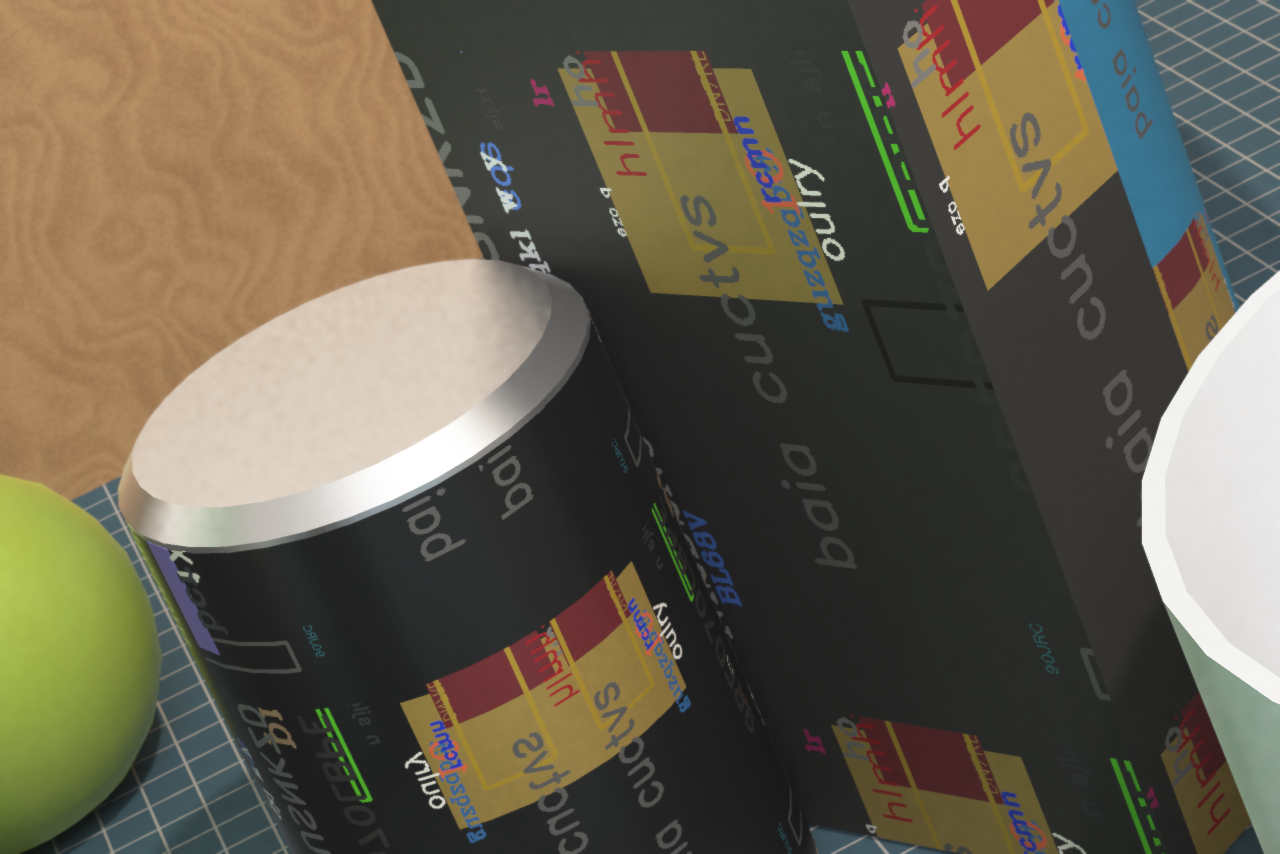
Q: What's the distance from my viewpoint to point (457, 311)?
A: 56.2 cm
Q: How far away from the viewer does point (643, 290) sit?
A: 56.3 cm
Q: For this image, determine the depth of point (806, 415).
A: 55.4 cm
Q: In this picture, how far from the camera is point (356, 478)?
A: 52.7 cm
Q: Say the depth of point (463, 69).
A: 56.0 cm
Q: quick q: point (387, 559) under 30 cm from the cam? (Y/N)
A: N
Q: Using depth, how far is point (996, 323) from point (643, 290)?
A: 6.3 cm
